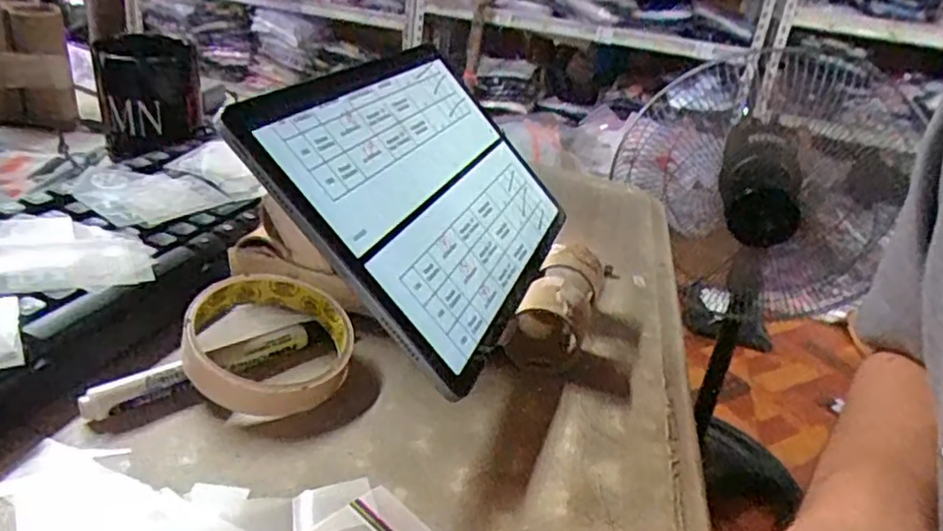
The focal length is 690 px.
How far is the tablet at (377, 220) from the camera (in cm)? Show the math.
Opposite edges: (230, 104), (470, 391)
True span across the view ≈ 22.2 cm
Apparent span = √((470 - 230)² + (391 - 104)²) = 374 px
Distance = focal length · true span / apparent span = 690 · 22.2 / 374 = 41.0 cm
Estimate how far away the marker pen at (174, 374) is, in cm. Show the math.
Opposite edges: (78, 410), (321, 326)
True span across the view ≈ 13.0 cm
Apparent span = √((321 - 78)² + (410 - 326)²) = 257 px
Distance = focal length · true span / apparent span = 690 · 13.0 / 257 = 34.9 cm
